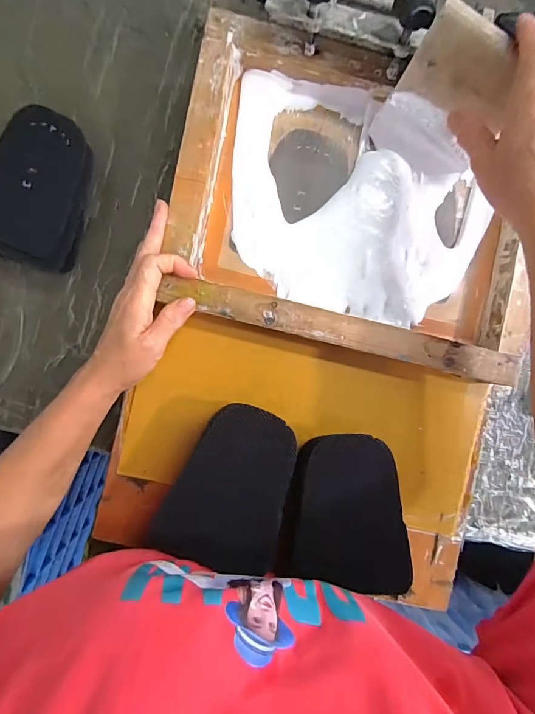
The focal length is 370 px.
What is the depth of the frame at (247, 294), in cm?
35.5
